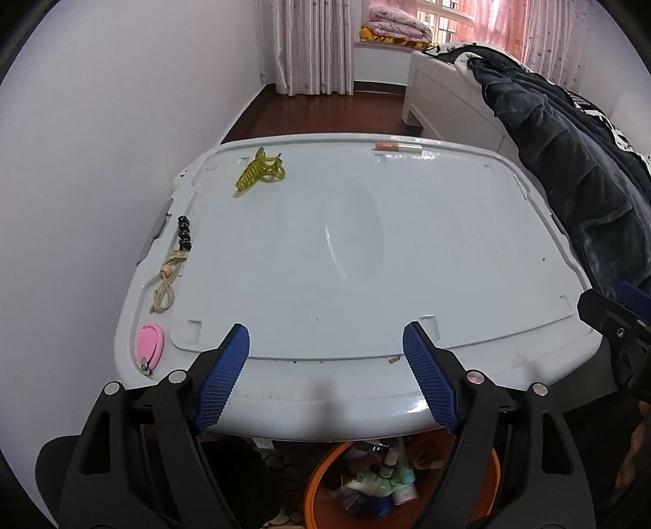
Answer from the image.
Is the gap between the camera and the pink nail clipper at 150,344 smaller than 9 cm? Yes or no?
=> no
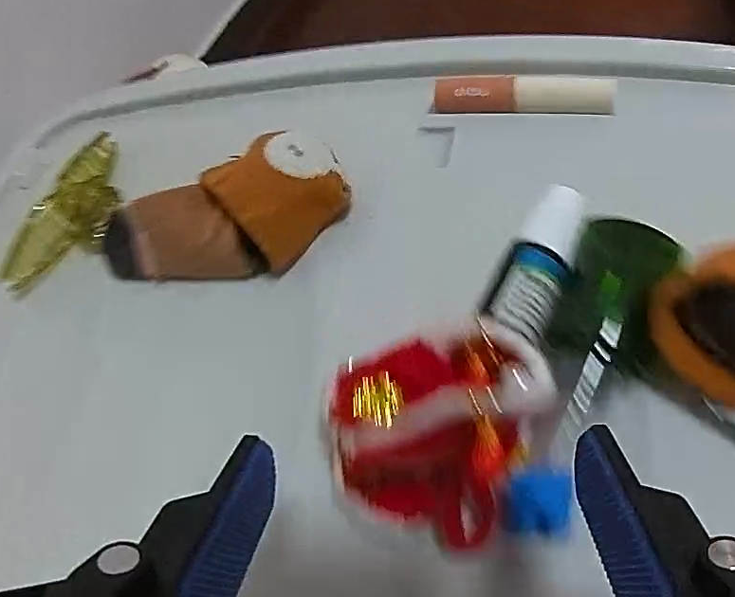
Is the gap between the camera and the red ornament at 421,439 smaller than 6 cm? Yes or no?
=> no
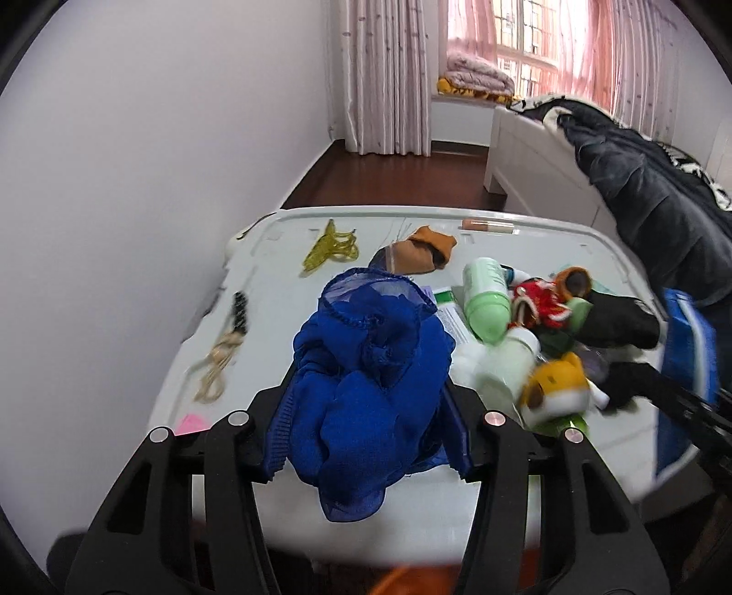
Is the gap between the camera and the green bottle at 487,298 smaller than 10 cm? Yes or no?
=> no
